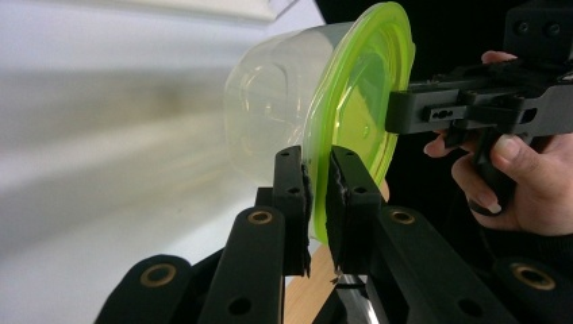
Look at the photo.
Question: Roughly how far is the spot at (239, 14) from the spot at (406, 243) in the actual scene? Answer in centimetres. Digits only.
Answer: 28.0

Question: How distant is the spot at (103, 185) from the spot at (472, 192)? Answer in centimetres. Digits only.
Answer: 25.0

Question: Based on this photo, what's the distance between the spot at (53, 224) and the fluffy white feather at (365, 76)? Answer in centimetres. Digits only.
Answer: Not visible.

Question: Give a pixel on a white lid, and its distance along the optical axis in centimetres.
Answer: Not in the image.

